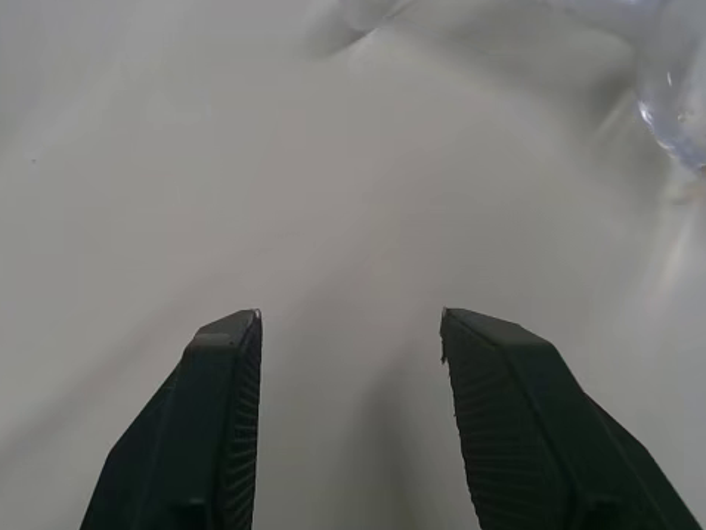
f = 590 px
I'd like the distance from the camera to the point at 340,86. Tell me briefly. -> Estimated at 18.4 cm.
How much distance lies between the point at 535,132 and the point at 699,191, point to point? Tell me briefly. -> Around 4.9 cm, point to point.
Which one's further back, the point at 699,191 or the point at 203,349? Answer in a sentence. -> My answer is the point at 699,191.
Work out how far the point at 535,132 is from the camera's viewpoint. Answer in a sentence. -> I'd say 18.0 cm.
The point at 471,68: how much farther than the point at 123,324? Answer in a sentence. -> The gap is 6.0 cm.
